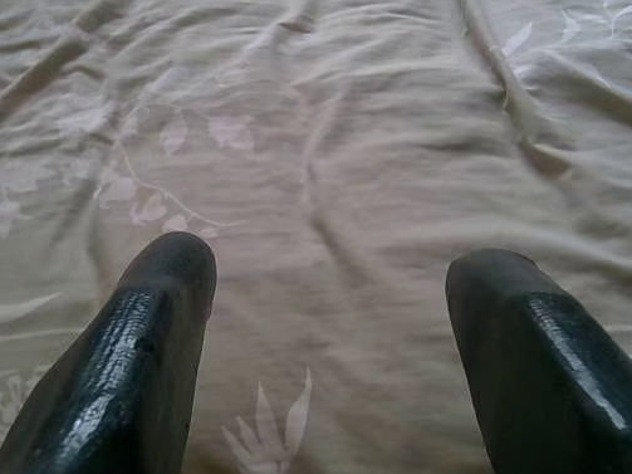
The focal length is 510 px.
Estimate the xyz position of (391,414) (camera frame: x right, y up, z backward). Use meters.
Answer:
(0.037, -0.088, -0.253)

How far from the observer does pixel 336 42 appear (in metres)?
0.405

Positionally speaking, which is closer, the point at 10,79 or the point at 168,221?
the point at 168,221

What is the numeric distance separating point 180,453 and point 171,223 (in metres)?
0.248

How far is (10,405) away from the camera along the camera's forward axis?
0.846ft

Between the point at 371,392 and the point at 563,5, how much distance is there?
35.2 cm

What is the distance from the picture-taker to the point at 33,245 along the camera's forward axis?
0.308 meters

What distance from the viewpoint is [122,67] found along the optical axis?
15.80 inches

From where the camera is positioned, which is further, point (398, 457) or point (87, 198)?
point (87, 198)

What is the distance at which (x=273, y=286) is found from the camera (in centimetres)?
28.7

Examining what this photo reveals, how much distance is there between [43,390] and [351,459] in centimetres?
21.5

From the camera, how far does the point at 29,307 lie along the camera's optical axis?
285 millimetres

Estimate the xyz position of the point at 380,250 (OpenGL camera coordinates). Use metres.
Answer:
(0.037, -0.008, -0.298)

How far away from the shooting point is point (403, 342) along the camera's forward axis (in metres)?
0.268

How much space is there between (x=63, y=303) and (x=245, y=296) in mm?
107

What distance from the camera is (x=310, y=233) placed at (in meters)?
0.307

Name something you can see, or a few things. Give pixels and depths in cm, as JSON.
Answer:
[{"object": "beige floral bedsheet", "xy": [303, 127], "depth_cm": 35.5}]

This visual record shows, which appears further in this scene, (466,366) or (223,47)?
(223,47)
